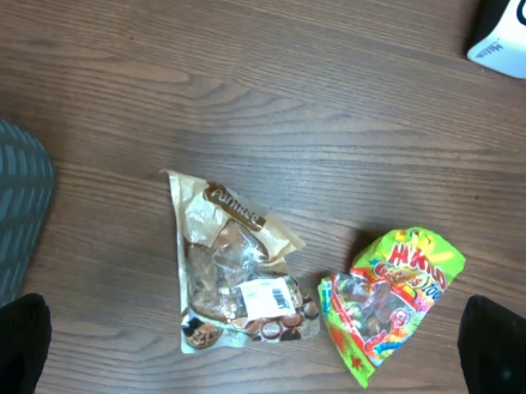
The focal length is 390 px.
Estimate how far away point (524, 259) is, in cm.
46.1
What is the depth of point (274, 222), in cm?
41.7
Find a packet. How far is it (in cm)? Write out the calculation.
Location: (376, 299)
Edge pixels: (336, 342), (432, 232)
Apparent span = √((432 - 336)² + (342 - 232)²) = 146 px
Physical span ≈ 15.4 cm
Depth = focal length × physical span / apparent span = 390 × 15.4 / 146 = 41.1 cm
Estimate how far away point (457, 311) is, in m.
0.452
